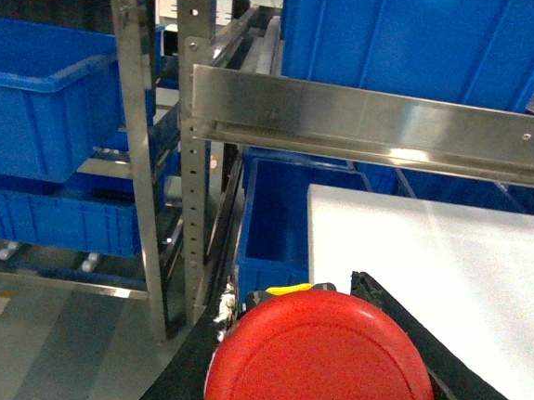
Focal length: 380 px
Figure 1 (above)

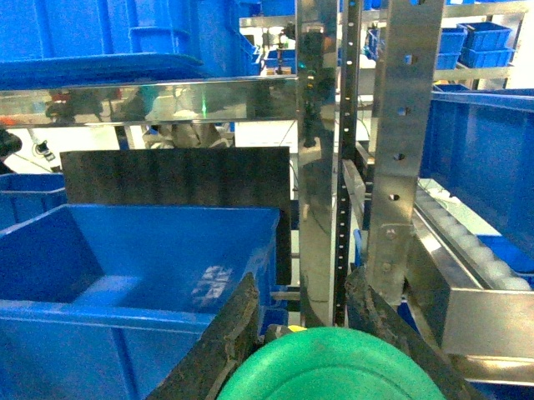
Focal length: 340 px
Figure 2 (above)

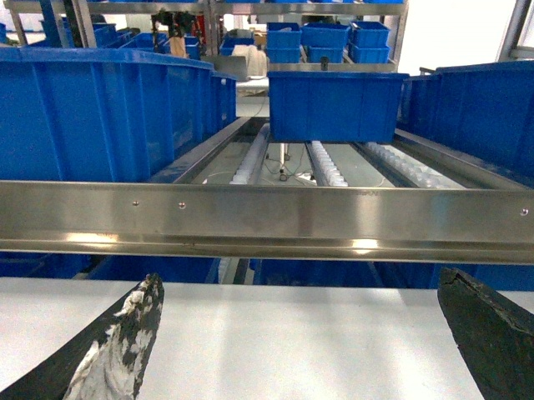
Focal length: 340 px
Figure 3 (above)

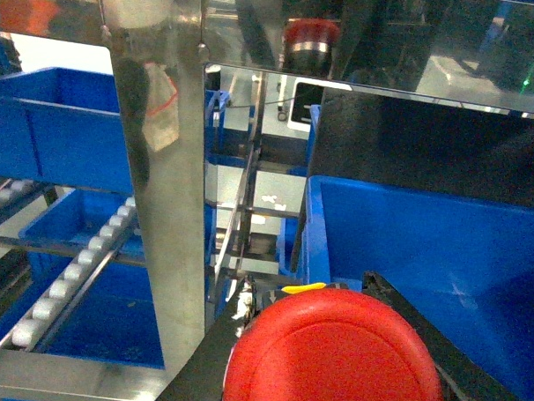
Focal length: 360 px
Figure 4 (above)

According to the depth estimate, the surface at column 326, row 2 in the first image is 16.5 inches from the camera.
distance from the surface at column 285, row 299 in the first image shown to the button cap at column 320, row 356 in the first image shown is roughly 0.4 inches
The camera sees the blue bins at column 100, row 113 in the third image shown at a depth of 14.6 inches.
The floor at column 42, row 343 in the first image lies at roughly 40.9 inches from the camera.
